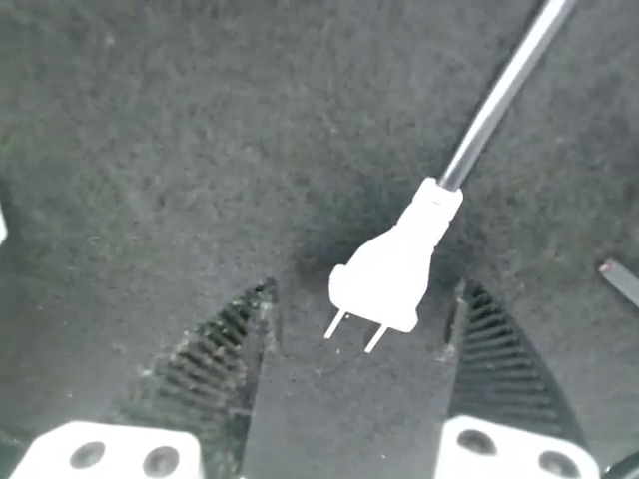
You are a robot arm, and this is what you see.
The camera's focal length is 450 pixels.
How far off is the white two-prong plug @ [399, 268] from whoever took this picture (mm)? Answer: About 107 mm
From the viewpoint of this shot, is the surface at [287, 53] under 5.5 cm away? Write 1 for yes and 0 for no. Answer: 0
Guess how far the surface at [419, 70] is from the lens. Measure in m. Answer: About 0.088 m
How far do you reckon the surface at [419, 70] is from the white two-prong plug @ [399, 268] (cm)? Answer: About 4.4 cm
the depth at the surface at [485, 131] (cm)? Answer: About 9.4 cm
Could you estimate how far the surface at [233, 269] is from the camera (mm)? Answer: About 122 mm
